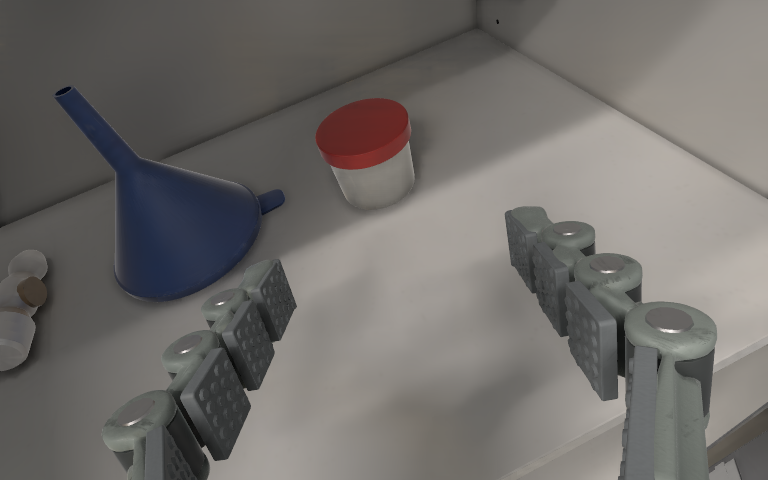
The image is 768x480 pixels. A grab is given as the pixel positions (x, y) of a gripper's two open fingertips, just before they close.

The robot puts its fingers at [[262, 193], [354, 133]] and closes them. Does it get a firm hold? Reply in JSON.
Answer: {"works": false, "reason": "slips"}

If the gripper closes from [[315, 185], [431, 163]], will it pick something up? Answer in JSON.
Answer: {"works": true}

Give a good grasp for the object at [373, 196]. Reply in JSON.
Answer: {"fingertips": [[314, 179], [429, 143]]}

